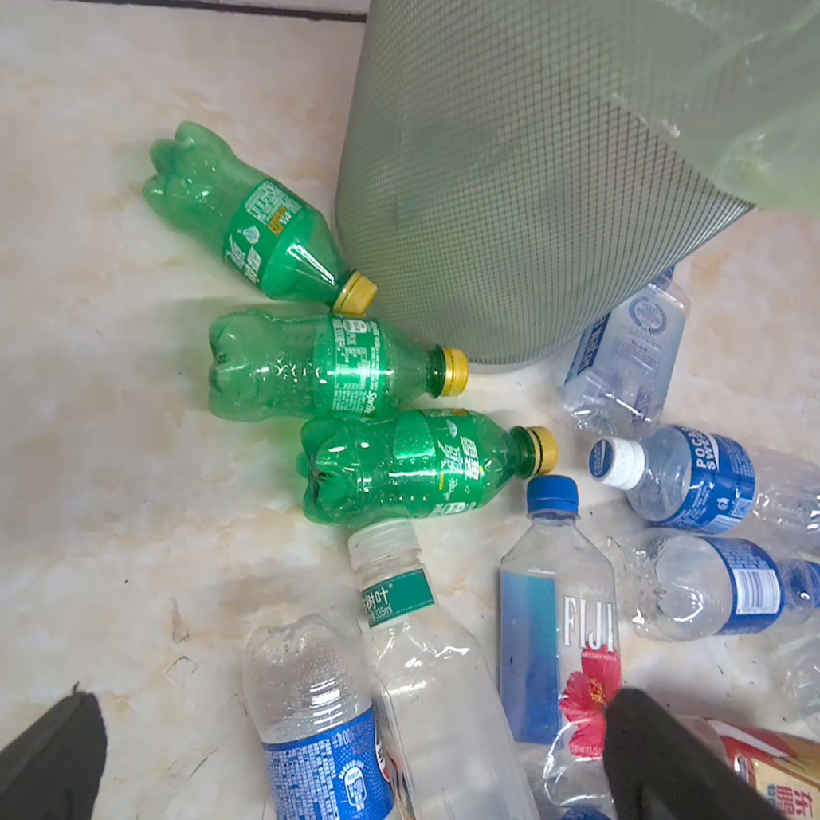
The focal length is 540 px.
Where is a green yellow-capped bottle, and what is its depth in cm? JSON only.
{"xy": [295, 366], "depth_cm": 30.3}
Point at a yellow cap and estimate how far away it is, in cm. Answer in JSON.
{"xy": [358, 292], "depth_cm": 34.1}
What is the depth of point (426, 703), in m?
0.26
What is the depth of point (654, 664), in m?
0.35
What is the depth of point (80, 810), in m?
0.09
